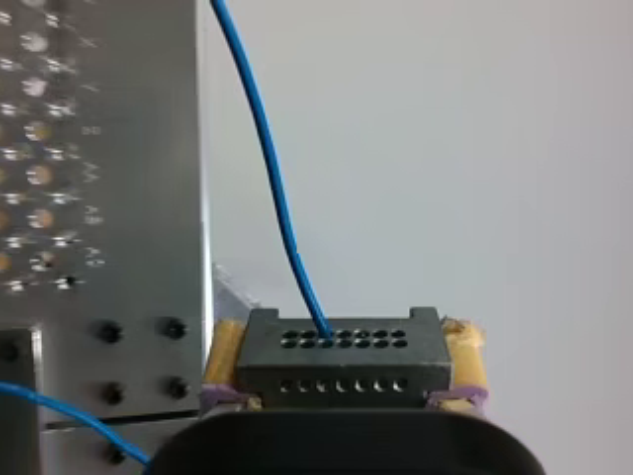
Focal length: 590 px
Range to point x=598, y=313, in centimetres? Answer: Around 38.5 cm.
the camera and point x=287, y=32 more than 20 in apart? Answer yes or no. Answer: no
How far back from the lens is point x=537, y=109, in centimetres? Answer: It's about 36.7 cm away.
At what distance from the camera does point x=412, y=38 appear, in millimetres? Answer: 348 mm.
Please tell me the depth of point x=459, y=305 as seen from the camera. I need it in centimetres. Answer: Point x=459, y=305 sits about 36.8 cm away.
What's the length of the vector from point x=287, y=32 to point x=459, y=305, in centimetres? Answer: About 19.1 cm.
